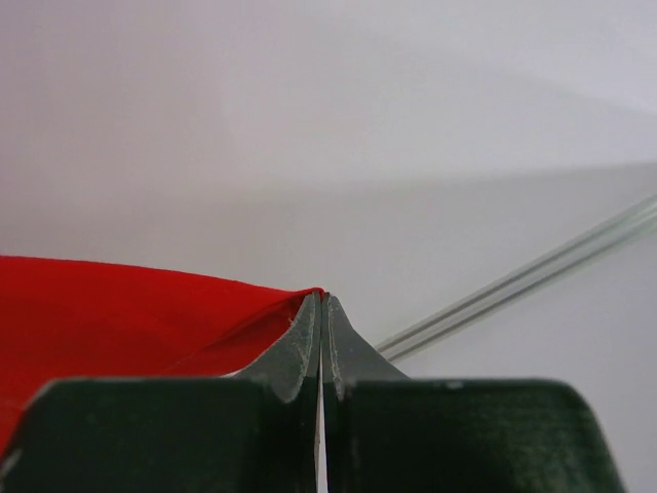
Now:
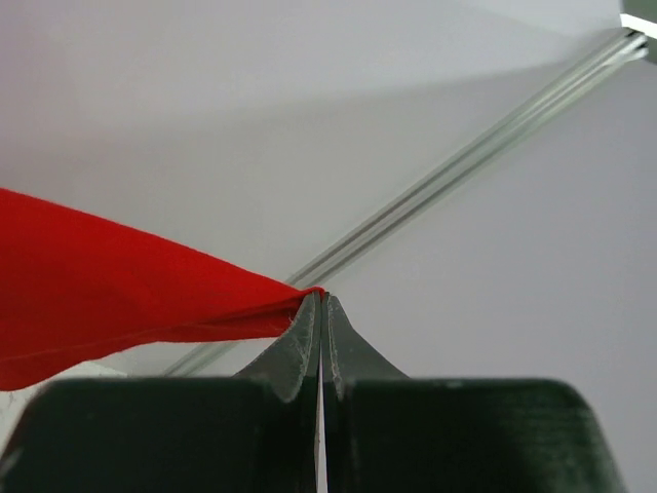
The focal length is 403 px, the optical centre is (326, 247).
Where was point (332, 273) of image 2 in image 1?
[431, 343]
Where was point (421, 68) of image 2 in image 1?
[549, 154]
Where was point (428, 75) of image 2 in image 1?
[556, 161]
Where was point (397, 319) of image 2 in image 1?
hidden
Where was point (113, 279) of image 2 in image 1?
moved
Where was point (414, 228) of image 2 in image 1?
[524, 309]
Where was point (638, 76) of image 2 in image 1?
out of view
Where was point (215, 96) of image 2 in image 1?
[349, 166]
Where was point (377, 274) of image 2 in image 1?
[479, 351]
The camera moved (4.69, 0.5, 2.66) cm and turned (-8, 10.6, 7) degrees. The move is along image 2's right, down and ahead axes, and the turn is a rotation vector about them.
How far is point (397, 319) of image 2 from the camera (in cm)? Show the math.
In image 1: hidden, so can't triangulate
Depth ~ 57.4 cm
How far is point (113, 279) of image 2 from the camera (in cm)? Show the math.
In image 1: it moved, so can't triangulate
Depth ~ 16.2 cm
